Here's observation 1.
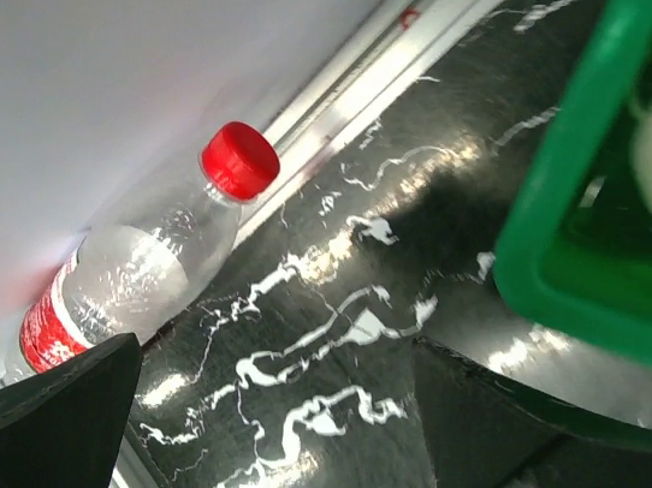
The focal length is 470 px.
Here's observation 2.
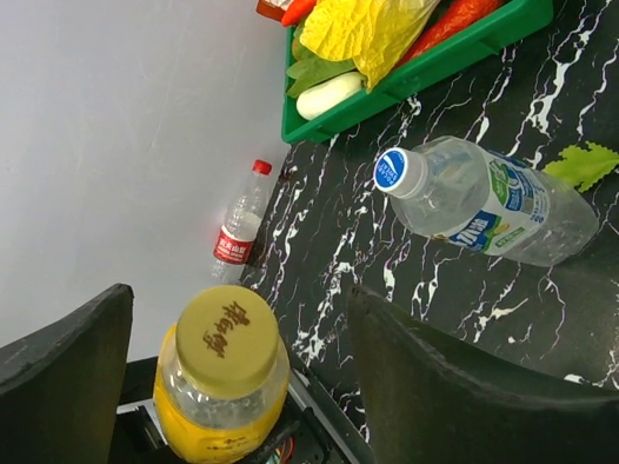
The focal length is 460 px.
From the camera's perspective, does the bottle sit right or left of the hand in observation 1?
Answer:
left
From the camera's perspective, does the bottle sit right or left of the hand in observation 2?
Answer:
right
